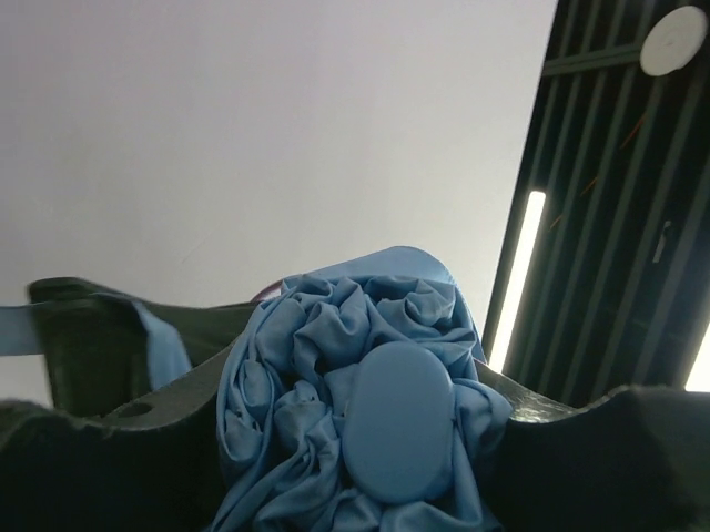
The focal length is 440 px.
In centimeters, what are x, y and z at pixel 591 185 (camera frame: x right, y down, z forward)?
(103.7, -36.4, 190.1)

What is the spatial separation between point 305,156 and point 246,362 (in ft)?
2.109

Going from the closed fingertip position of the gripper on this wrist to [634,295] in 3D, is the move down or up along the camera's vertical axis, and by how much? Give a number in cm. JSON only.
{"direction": "down", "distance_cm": 8.8}

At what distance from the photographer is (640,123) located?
168.8 centimetres

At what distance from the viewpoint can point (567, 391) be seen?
199.6 centimetres

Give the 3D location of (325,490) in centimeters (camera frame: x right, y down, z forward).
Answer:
(-0.5, 3.6, 7.1)

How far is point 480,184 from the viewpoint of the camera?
82.6 centimetres

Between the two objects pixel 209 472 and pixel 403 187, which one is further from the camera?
pixel 403 187

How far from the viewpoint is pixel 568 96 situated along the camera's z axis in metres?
2.022

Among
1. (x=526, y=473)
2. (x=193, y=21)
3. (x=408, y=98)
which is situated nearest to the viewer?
(x=526, y=473)

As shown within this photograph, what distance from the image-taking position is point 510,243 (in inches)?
93.92

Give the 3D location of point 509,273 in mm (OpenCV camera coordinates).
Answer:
(844, 27, 2389)

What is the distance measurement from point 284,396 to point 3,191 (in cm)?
69.3

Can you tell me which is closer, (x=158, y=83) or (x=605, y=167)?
(x=158, y=83)

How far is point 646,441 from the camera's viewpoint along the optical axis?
0.034m

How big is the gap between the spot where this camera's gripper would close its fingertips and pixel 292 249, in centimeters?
60.5

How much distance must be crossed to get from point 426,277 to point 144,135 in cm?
63.9

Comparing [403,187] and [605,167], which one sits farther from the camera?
[605,167]

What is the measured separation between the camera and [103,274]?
65.7 centimetres

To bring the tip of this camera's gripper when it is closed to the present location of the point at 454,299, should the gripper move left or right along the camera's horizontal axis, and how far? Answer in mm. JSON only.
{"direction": "right", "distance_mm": 25}

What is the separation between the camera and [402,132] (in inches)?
29.28

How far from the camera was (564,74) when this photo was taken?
2.047 metres

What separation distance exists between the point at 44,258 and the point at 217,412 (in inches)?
27.53

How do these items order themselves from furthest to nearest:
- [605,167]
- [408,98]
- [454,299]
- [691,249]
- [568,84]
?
1. [568,84]
2. [605,167]
3. [691,249]
4. [408,98]
5. [454,299]

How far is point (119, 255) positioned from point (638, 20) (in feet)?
6.726

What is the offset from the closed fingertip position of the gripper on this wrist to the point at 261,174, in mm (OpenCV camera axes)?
(-147, -167, 540)

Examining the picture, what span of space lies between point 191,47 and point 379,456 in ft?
2.230
